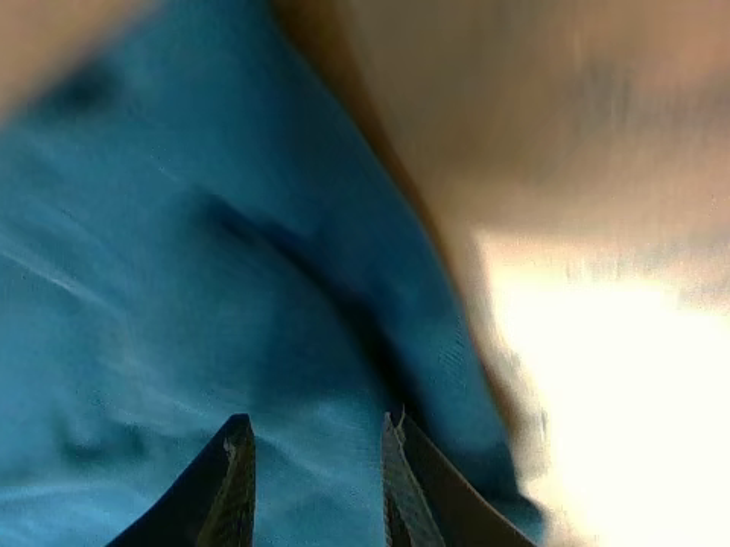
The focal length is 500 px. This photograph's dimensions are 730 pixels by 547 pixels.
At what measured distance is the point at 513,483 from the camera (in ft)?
0.52

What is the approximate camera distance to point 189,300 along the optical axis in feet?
0.56

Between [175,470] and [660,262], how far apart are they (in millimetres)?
186

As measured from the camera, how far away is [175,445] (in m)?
0.19

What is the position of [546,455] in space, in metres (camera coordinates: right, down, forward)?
(0.054, 0.054, 0.153)

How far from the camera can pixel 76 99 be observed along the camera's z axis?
0.16 metres

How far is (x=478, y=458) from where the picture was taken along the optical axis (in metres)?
0.16

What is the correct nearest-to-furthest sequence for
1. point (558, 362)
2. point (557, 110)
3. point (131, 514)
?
point (557, 110) < point (558, 362) < point (131, 514)

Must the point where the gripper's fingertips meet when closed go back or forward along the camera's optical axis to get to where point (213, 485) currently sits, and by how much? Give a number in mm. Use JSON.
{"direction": "back", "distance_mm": 30}

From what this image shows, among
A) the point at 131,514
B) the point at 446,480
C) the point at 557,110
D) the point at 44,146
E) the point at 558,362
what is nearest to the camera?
the point at 446,480

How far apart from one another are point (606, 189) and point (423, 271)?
0.163 ft

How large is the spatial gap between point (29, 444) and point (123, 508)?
0.06 metres

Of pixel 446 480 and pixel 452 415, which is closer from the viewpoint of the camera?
pixel 446 480

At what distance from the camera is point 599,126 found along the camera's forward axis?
0.402ft

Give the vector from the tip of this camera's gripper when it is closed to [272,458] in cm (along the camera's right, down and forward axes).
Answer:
(-2.4, 3.3, 8.2)

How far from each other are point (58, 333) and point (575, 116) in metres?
0.20

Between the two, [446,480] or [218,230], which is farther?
[218,230]

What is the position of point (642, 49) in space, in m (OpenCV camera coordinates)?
(0.061, -0.050, 0.115)

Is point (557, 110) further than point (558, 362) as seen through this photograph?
No

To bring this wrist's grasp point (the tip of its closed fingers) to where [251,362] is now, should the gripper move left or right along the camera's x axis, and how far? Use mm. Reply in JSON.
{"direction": "left", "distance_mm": 29}

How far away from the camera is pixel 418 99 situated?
130 mm

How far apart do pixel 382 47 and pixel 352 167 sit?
0.03 meters

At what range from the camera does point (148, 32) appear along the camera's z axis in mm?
142

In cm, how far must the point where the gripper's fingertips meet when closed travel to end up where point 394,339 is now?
6.3

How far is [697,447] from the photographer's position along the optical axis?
14.1 centimetres

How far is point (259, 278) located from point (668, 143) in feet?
0.38

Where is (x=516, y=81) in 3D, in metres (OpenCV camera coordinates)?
(0.036, -0.047, 0.124)
